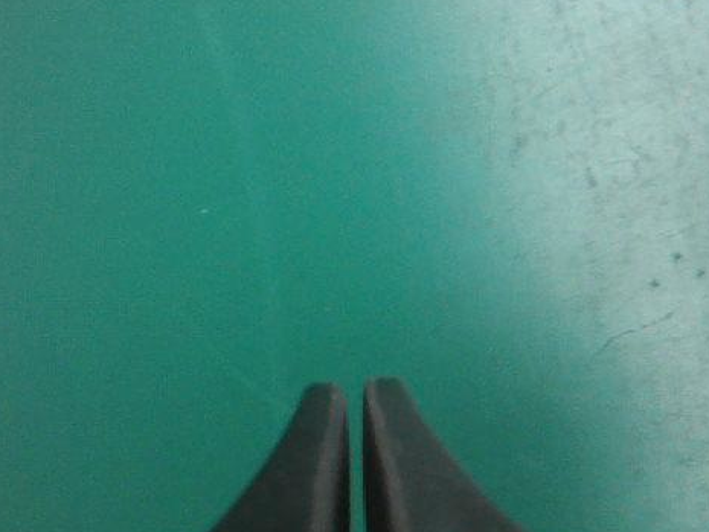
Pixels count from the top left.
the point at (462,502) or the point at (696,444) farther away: point at (696,444)
